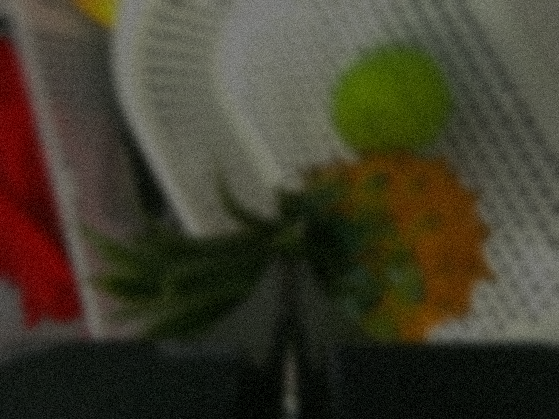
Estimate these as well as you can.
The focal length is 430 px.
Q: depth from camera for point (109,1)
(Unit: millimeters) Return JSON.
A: {"estimate_mm": 343}
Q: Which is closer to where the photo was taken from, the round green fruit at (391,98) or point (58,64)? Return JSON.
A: {"estimate": "round green fruit at (391,98)"}
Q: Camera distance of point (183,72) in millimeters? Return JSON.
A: {"estimate_mm": 310}
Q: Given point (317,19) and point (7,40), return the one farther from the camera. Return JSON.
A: {"estimate": "point (7,40)"}
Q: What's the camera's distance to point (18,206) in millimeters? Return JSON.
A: {"estimate_mm": 374}
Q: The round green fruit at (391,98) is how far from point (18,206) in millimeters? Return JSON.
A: {"estimate_mm": 323}
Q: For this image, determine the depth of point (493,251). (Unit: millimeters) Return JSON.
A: {"estimate_mm": 273}
